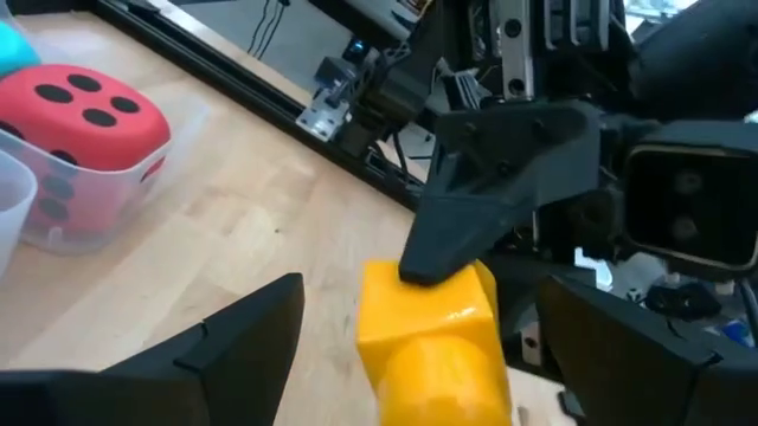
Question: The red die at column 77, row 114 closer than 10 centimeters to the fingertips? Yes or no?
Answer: no

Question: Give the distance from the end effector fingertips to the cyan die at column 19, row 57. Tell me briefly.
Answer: My estimate: 28.3 centimeters.

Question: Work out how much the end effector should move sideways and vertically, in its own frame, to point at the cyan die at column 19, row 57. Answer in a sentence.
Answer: The gripper should go 22.9 centimeters left and 6.8 centimeters up.

